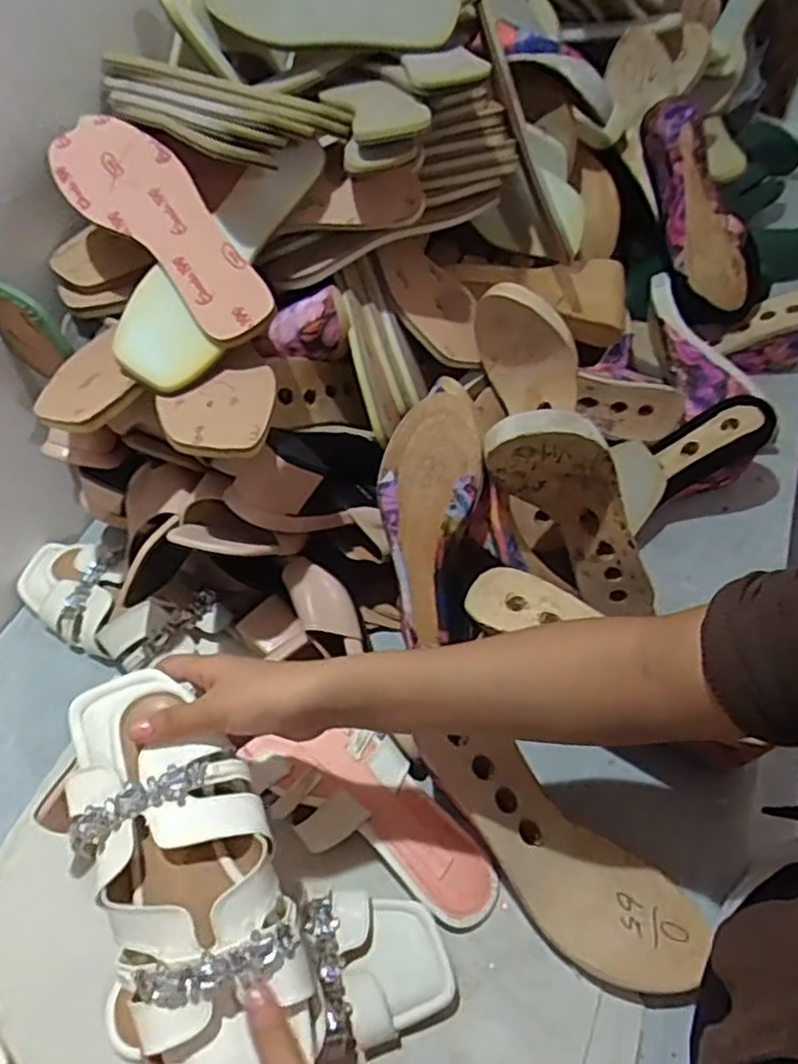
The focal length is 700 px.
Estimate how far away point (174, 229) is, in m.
0.545
